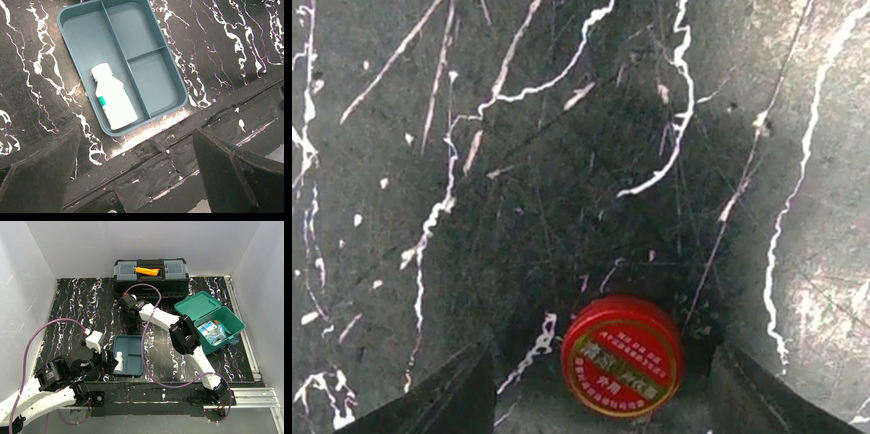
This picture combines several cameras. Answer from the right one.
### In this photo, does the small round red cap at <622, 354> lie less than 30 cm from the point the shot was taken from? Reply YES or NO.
YES.

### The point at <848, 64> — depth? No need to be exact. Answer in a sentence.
The distance from the camera to the point at <848, 64> is 13 cm.

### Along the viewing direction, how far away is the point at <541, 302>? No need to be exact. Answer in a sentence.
Along the camera's viewing axis, the point at <541, 302> is 15 cm out.

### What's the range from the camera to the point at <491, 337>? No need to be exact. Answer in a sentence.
The camera is separated from the point at <491, 337> by 15 cm.

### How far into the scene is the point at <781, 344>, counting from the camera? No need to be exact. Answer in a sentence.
The range from the camera to the point at <781, 344> is 15 cm.

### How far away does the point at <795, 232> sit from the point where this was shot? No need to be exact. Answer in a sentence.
The camera sees the point at <795, 232> at a depth of 14 cm.

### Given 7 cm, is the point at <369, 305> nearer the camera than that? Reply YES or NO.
NO.

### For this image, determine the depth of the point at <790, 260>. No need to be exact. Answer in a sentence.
The distance from the camera to the point at <790, 260> comes out to 14 cm.

